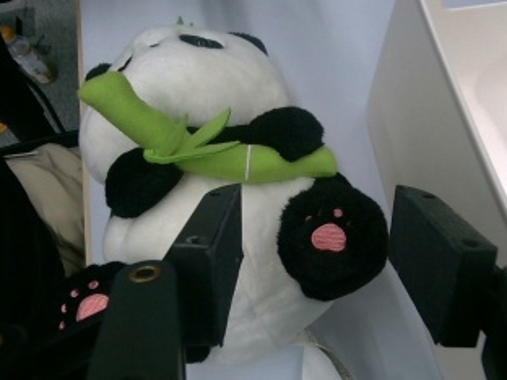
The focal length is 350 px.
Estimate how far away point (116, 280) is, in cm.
6.5
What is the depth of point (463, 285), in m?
0.070
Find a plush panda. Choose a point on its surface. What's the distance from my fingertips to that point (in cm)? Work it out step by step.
Where the fingertips would meet: pixel (310, 206), depth ~ 11.2 cm
Plush panda: pixel (190, 85), depth ~ 18.7 cm
Forward = object depth - fingertip depth = 18.7 - 11.2 = 7.5 cm
Right of the fingertips ~ -5.8 cm
Down from the fingertips ~ -6.0 cm
Total distance = sqrt(forward**2 + right**2 + down**2) = sqrt(7.5**2 + (-5.8)**2 + (-6.0)**2) = 11.2 cm
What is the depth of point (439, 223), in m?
0.079
